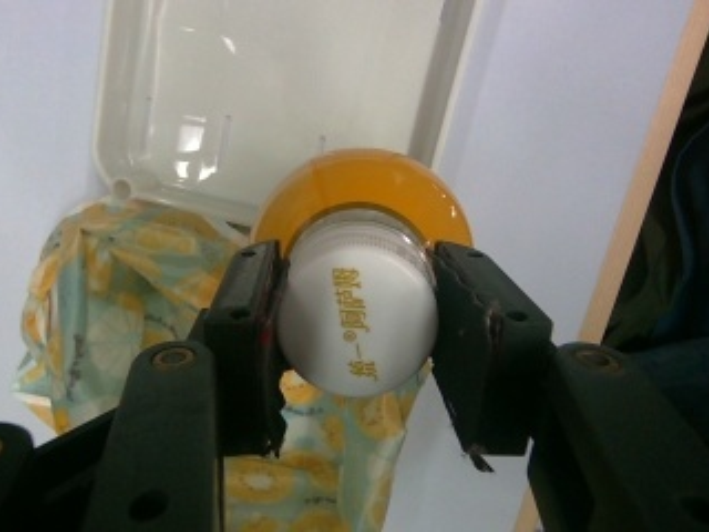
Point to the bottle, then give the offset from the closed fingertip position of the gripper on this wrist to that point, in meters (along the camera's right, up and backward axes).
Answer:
(360,193), offset (0.002, 0.026, -0.011)

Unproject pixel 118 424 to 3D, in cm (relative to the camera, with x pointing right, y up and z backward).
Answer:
(-3.0, -2.0, -5.8)

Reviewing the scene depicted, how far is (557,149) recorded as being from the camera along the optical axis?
1.020 ft

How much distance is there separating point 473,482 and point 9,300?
0.380m

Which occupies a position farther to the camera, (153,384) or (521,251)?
(521,251)

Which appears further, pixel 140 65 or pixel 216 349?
pixel 140 65

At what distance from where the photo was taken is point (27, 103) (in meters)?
0.310

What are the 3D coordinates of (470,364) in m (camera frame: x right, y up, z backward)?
(0.020, -0.017, -0.085)

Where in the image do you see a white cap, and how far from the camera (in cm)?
(357, 318), 9.3 cm

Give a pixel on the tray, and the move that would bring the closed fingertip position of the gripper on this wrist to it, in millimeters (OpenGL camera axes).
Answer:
(109, 109), offset (-149, 103, -168)

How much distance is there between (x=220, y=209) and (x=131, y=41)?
0.116m

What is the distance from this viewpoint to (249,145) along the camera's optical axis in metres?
0.308

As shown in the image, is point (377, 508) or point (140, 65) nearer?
point (377, 508)

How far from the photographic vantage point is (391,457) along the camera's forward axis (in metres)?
0.264

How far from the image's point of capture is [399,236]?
0.337 ft

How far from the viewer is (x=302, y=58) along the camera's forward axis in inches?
11.64

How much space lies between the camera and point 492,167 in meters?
0.314

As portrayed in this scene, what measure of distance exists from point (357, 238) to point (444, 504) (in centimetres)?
34.6

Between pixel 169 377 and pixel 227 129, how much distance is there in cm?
26.7

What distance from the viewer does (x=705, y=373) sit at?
407mm
